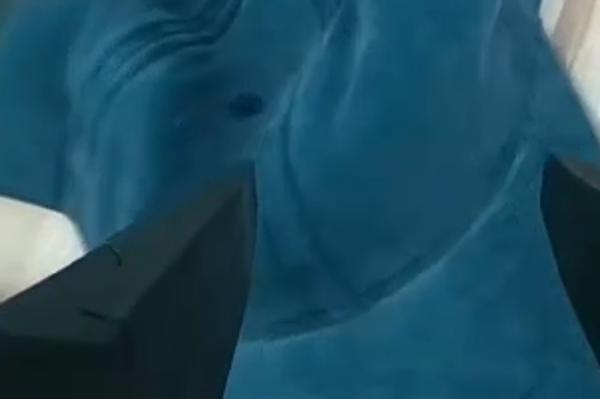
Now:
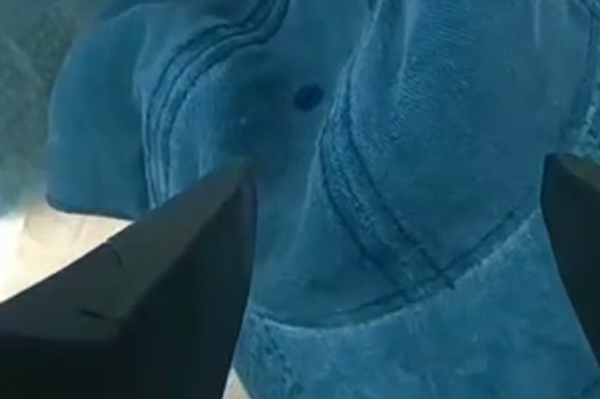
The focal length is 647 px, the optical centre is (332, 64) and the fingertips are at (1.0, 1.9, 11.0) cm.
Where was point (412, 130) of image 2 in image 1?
[349, 155]
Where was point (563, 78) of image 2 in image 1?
[497, 125]
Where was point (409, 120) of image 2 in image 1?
[348, 145]
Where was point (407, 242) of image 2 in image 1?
[328, 264]
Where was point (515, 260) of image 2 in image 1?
[432, 292]
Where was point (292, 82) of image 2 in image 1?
[231, 88]
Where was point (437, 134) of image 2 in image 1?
[373, 163]
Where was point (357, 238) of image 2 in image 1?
[280, 255]
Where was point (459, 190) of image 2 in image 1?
[386, 219]
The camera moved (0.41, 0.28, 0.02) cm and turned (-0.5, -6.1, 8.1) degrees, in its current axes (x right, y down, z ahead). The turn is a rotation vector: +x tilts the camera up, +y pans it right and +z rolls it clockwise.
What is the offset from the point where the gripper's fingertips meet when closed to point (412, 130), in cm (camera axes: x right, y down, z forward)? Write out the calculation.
Same point in image 1: (349, 155)
Lens distortion: small
Without the rotation = (349, 155) rotated by (0.5, 6.1, -8.1) degrees = (431, 142)
Shift in x = 431 - 412 = 19 px
Pixels from centre = 431 - 332 = 99 px
Depth = (focal length * move right - pixels from centre * move ahead) / shift = (647 * 0.41 - 99 * 0.02) / 19 = (265.27 - 1.98) / 19 = 263.29 / 19 = 13.9 cm
Right of the camera = (x - centre x) * depth / focal length = (412 - 332) * 13.9 / 647 = 1.7 cm
Down from the camera = (y - centre y) * depth / focal length = (130 - 64) * 13.9 / 647 = 1.4 cm
Offset = (right, down, depth) - fingertips = (1.7, 1.4, 13.9) - (1.0, 1.9, 11.0) = (0.7, -0.5, 2.9) cm
Would the fingertips close on that exact spot? no
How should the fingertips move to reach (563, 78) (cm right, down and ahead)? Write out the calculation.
Same point in image 1: (497, 125)
Lens distortion: small
Without the rotation = (497, 125) rotated by (0.5, 6.1, -8.1) degrees = (579, 92)
Shift in x = 579 - 563 = 16 px
Pixels from centre = 579 - 332 = 247 px
Depth = (focal length * move right - pixels from centre * move ahead) / shift = (647 * 0.41 - 247 * 0.02) / 16 = (265.27 - 4.94) / 16 = 260.33 / 16 = 16.3 cm
Right of the camera = (x - centre x) * depth / focal length = (563 - 332) * 16.3 / 647 = 5.8 cm
Down from the camera = (y - centre y) * depth / focal length = (78 - 64) * 16.3 / 647 = 0.4 cm
Offset = (right, down, depth) - fingertips = (5.8, 0.4, 16.3) - (1.0, 1.9, 11.0) = (4.8, -1.5, 5.3) cm
Would the fingertips close on that exact spot? no
